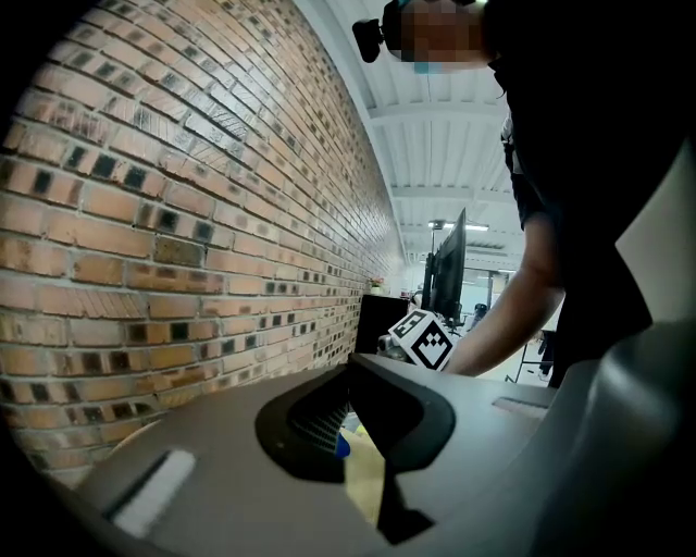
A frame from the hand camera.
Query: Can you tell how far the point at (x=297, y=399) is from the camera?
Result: 2.5 inches
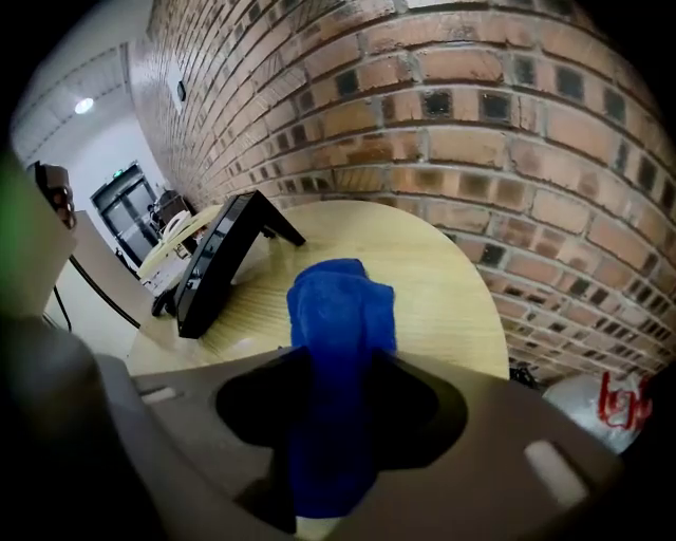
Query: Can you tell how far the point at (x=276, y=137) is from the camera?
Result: 12.9 inches
